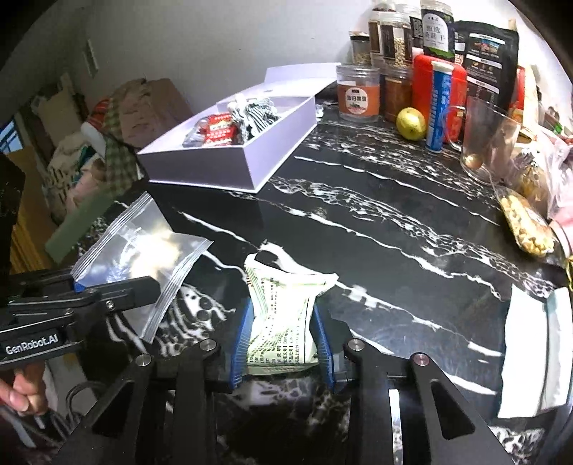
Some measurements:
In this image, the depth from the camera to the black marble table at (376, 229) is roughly 18 cm.
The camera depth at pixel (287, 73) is 48 cm.
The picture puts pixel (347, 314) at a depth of 14 cm.
